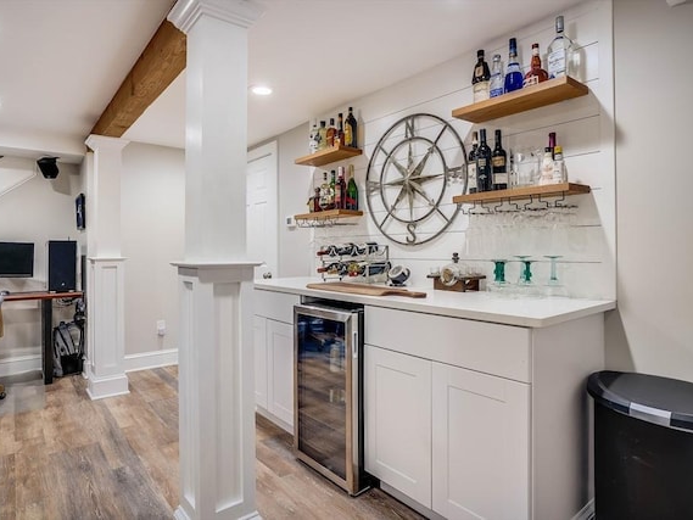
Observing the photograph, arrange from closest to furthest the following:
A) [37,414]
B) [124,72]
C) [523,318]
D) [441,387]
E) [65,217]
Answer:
1. [523,318]
2. [441,387]
3. [124,72]
4. [37,414]
5. [65,217]

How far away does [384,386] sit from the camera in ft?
6.35

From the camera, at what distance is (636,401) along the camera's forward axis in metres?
1.45

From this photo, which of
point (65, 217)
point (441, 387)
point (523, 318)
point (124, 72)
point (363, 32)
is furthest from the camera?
point (65, 217)

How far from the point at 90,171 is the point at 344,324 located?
2965 millimetres

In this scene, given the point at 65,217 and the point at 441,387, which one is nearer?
the point at 441,387

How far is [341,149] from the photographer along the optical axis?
9.29 ft

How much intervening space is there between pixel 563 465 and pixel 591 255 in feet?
2.88

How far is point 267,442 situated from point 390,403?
104 centimetres

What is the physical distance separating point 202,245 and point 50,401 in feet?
8.96

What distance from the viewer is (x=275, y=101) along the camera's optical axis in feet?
9.79

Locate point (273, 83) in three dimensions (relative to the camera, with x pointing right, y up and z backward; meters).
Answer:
(-0.47, 1.12, -2.67)

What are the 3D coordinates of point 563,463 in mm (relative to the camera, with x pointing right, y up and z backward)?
(806, -757, -1592)

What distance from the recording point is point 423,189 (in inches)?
100

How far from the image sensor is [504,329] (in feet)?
4.86

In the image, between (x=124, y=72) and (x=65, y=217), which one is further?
(x=65, y=217)

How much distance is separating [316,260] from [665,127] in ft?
7.67

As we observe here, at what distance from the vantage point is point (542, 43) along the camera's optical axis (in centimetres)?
200

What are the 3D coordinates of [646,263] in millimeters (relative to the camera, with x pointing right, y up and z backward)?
(1209, -15, -1737)

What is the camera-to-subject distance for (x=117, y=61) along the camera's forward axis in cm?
229

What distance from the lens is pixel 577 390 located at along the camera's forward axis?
1678 millimetres

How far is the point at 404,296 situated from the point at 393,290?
0.15 m

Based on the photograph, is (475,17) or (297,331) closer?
(475,17)
